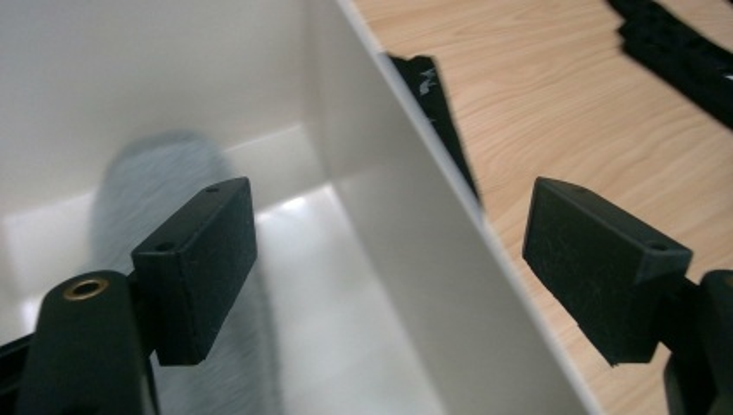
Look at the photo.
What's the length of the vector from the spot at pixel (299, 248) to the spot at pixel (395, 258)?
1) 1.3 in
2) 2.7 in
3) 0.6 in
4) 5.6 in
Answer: 2
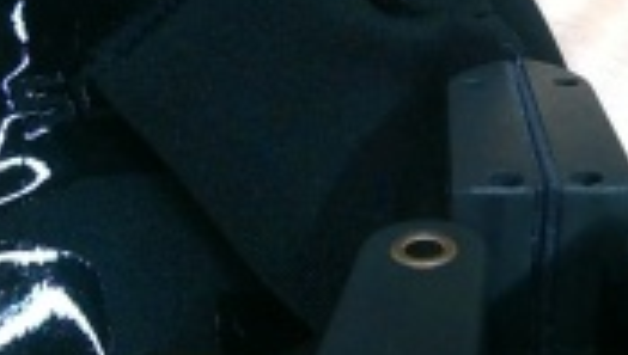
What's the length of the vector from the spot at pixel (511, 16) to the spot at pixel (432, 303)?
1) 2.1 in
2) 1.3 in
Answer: 1
